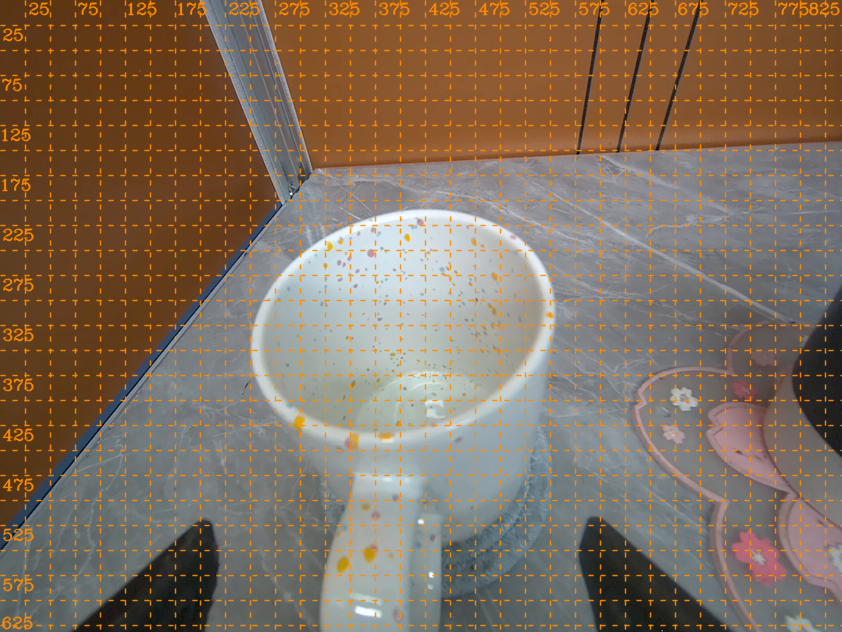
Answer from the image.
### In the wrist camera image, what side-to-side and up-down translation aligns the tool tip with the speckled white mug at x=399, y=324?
2 mm to the right; 10 mm up

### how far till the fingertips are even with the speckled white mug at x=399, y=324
~97 mm

